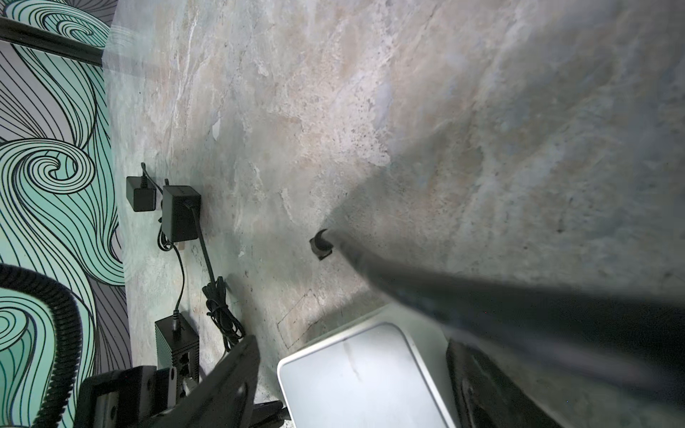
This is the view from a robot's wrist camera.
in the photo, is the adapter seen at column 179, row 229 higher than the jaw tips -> Yes.
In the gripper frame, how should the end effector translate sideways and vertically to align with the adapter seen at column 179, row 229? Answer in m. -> Left by 0.175 m; down by 0.041 m.
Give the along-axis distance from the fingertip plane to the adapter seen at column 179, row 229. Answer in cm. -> Approximately 15.3 cm.
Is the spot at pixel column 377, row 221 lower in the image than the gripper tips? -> No.
